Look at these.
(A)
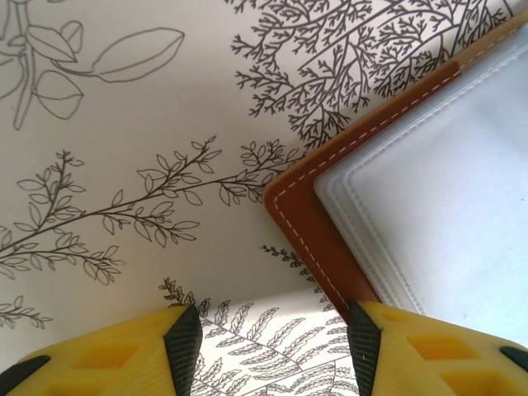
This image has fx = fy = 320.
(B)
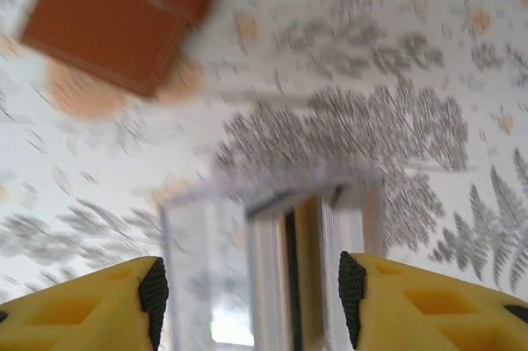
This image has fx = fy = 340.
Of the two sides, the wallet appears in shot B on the left.
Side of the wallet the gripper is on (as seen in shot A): left
